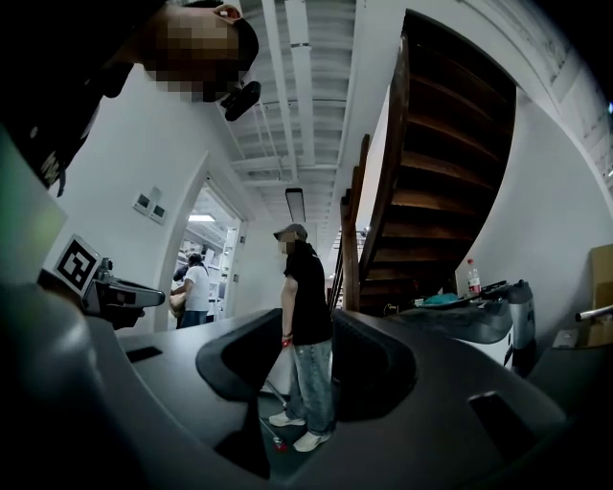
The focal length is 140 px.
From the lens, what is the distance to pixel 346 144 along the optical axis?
3.602ft

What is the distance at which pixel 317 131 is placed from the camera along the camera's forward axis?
3.970ft

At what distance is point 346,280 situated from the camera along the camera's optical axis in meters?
1.427

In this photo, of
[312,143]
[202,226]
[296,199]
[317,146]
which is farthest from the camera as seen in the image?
[202,226]

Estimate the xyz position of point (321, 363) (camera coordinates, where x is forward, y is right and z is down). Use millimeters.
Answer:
(697, 77, 720)

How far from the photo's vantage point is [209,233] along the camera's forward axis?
10.432ft

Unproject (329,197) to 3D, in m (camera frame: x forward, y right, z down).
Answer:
(2.211, 0.327, -0.674)

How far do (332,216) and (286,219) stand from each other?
95.4 cm

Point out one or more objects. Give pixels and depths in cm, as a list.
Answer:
- wooden staircase (431, 191): 93.4 cm

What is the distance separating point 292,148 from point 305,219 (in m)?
1.185

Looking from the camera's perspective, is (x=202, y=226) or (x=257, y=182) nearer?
(x=257, y=182)

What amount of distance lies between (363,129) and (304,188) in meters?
1.194

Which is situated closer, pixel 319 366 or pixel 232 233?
pixel 319 366

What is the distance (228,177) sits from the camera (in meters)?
1.259

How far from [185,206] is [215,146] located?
0.627 m

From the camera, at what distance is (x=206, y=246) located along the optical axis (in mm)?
3404

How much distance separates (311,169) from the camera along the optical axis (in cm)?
170.2

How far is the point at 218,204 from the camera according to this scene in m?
1.926
